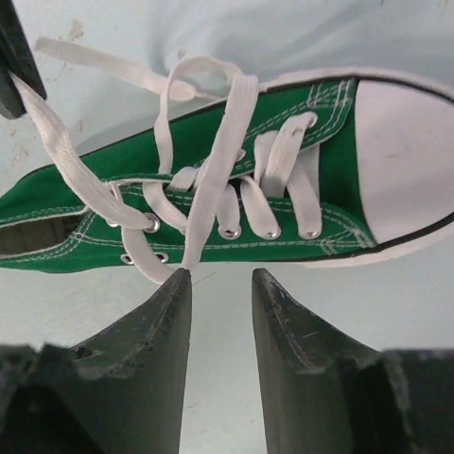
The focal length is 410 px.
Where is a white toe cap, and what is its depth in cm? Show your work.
Location: (423, 160)
Edges: (416, 89), (428, 226)
Size in pixels = sqrt((428 - 416)**2 + (226 - 89)**2) = 138 px
Physical size ~ 5.6 cm
Depth = focal length * physical size / size in pixels = 410 * 5.6 / 138 = 16.6 cm
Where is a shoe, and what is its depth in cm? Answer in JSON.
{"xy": [328, 167], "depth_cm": 17.0}
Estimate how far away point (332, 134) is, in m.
0.167
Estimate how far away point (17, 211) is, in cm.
21.0
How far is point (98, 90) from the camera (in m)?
0.246
